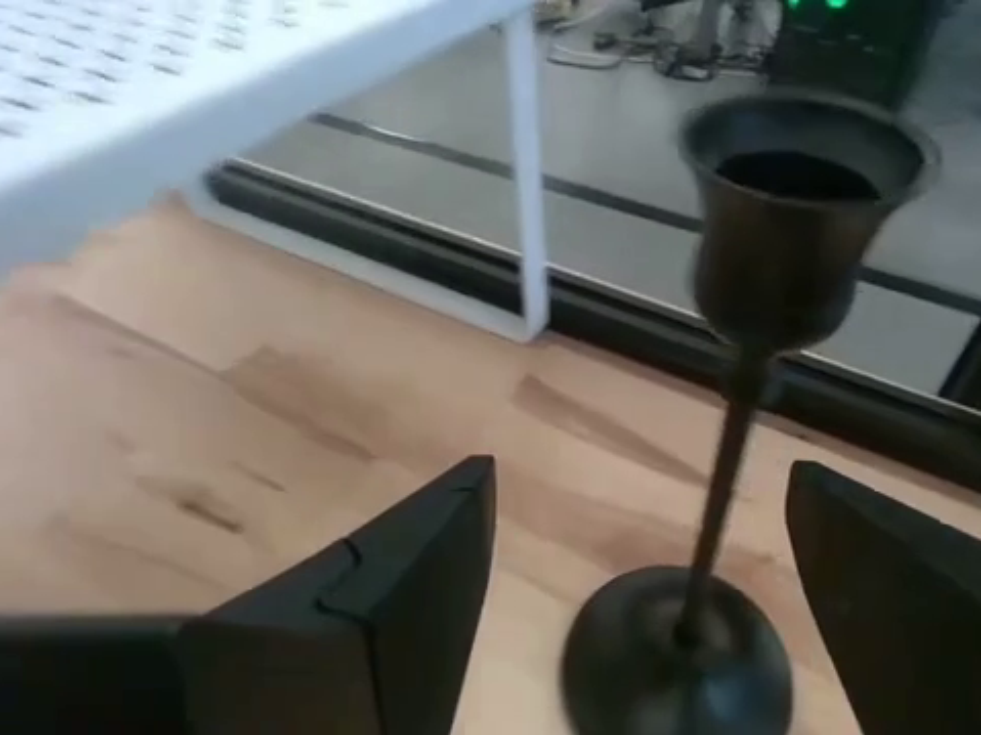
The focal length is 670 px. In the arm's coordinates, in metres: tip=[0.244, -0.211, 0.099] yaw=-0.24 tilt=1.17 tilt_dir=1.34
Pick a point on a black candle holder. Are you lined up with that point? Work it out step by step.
Black candle holder: at (736, 390)
Where the gripper would land if lowered vertically: (619, 723)
Offset right in the picture ≈ 0.017 m
Offset up in the picture ≈ 0.016 m
Picture right, in the arm's axes = (cos(yaw), sin(yaw)) = (cos(-0.24), sin(-0.24)) = (0.971, -0.238)
Picture up, in the arm's axes = (-sin(yaw), cos(yaw)) = (0.238, 0.971)
Move = offset right × picture right + offset up × picture up = 0.017 × (0.971, -0.238) + 0.016 × (0.238, 0.971) = (0.020, 0.011) m
Target = tip + move = (0.244, -0.211) + (0.020, 0.011) = (0.264, -0.200) m
Length of the move = √(0.020² + 0.011²) = 0.023 m
Lined up (within 0.02 m)? 0.023 ≥ 0.02, so no
